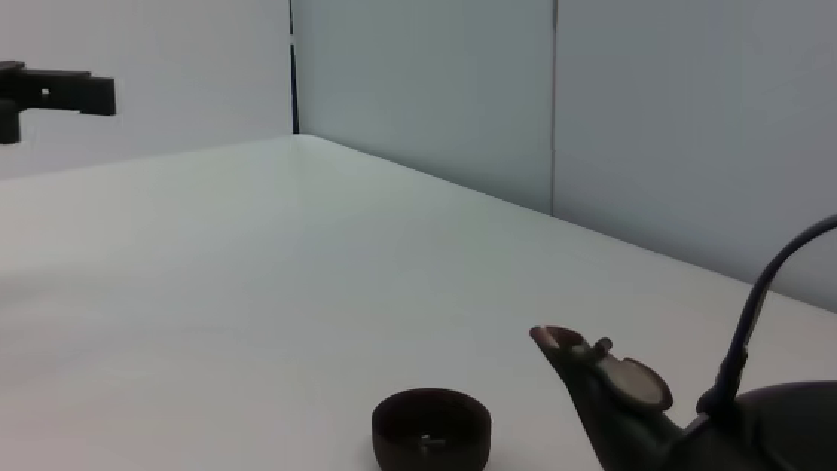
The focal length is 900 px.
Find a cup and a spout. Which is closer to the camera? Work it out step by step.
Cup: at (431, 431), depth ≈ 40.3 cm
Spout: at (599, 382), depth ≈ 25.8 cm
Depths: 25.8 < 40.3
Closer to the camera: spout
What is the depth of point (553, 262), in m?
0.632
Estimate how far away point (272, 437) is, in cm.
41.8
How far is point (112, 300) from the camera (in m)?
0.571
